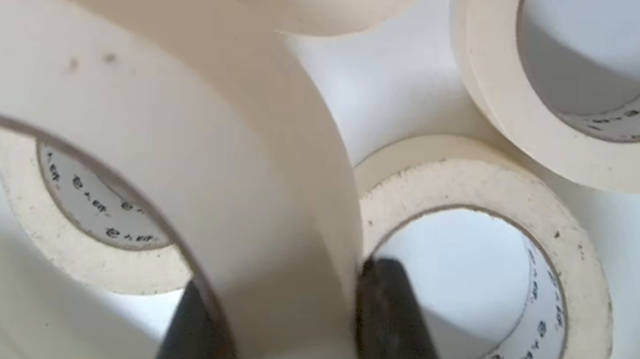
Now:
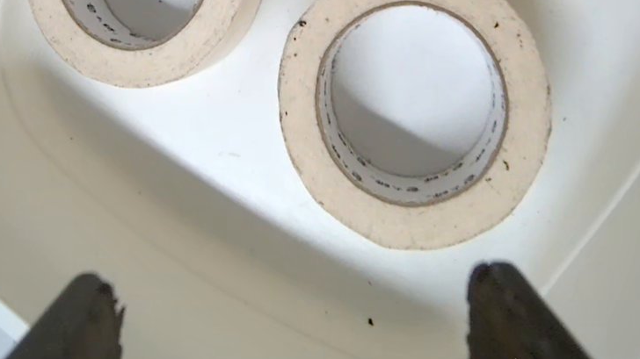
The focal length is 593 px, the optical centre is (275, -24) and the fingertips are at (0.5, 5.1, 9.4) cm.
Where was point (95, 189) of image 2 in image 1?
out of view
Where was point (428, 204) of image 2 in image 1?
out of view
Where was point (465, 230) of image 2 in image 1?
out of view
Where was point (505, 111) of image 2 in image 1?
[563, 326]
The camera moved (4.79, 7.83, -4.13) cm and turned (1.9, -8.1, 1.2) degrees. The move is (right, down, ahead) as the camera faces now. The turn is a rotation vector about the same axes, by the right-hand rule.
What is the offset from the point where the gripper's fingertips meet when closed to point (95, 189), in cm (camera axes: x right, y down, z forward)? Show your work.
In image 1: out of view, so can't triangulate
Depth by eye ≈ 30.8 cm
Right of the camera ≈ -9.4 cm
Down from the camera ≈ 10.3 cm
From the fingertips = (right, down, depth) - fingertips = (-9.4, 10.3, 30.8) - (0.5, 5.1, 9.4) = (-9.9, 5.2, 21.4) cm
Is that point where the fingertips would close? no
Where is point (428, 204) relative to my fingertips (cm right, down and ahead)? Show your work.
In image 1: out of view, so can't triangulate
Depth by eye ≈ 24.9 cm
Right of the camera ≈ 6.4 cm
Down from the camera ≈ 8.9 cm
From the fingertips = (right, down, depth) - fingertips = (6.4, 8.9, 24.9) - (0.5, 5.1, 9.4) = (5.9, 3.8, 15.5) cm
Is that point where the fingertips would close? no
